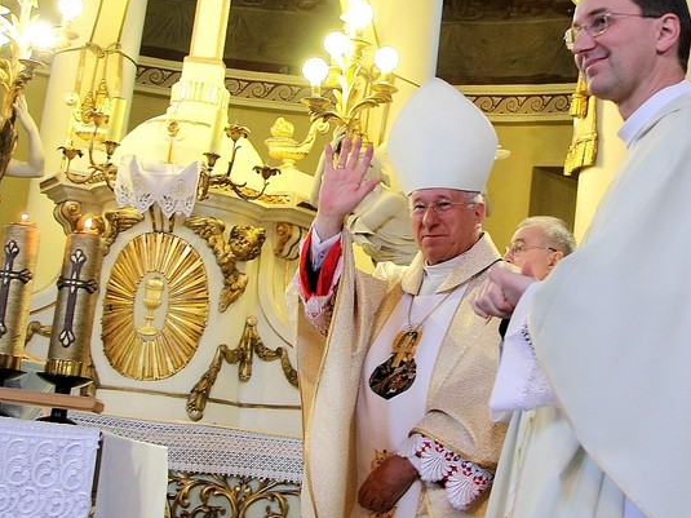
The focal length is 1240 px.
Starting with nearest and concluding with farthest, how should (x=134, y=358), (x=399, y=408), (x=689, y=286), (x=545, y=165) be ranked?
(x=689, y=286) → (x=399, y=408) → (x=134, y=358) → (x=545, y=165)

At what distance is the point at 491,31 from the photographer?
12189 mm

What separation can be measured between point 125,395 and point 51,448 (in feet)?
8.83

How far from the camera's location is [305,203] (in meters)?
5.67

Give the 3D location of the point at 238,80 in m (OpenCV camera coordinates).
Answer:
(-1.04, -1.73, 12.02)

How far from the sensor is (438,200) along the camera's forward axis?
3426mm

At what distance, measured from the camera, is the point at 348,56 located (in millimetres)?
5630

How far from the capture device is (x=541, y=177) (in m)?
11.5

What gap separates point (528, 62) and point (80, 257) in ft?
31.0

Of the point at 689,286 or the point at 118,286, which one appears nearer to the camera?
the point at 689,286

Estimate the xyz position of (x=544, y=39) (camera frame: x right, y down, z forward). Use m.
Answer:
(1.93, -2.13, 11.91)

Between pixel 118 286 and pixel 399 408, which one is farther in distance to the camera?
pixel 118 286

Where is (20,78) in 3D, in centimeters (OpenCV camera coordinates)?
(-151, -84, 578)

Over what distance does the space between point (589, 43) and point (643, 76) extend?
0.13 metres

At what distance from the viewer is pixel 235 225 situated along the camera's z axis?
553 centimetres

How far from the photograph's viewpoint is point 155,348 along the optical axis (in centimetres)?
528

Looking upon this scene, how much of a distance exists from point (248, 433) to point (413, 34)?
4.01 m

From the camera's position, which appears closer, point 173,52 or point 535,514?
point 535,514

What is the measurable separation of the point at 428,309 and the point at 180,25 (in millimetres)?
9187

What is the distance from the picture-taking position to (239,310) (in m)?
5.47

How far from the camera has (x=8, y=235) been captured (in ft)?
9.90

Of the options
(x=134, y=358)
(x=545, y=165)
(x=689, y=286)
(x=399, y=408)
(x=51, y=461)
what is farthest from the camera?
(x=545, y=165)

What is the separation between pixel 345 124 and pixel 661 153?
347cm
